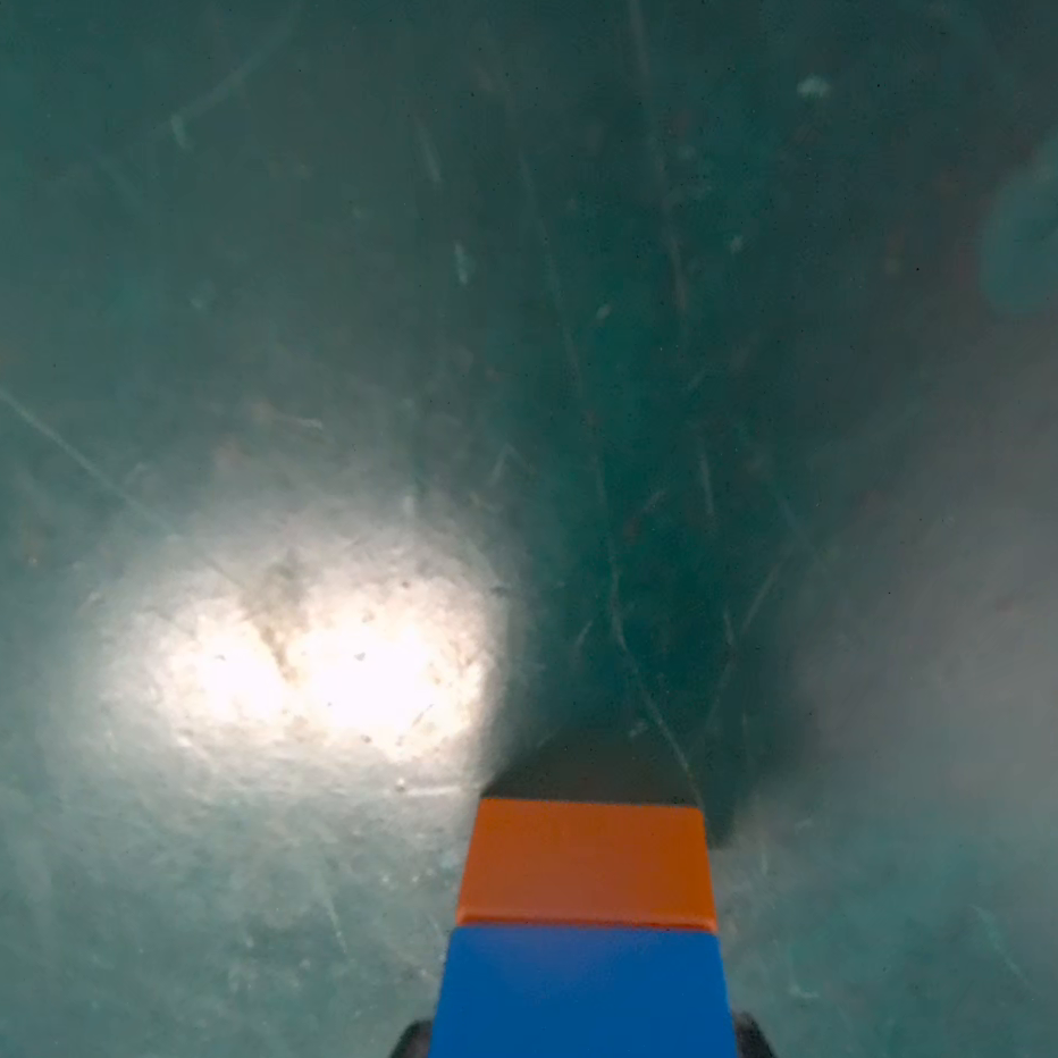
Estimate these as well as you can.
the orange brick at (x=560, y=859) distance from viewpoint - 98 millimeters
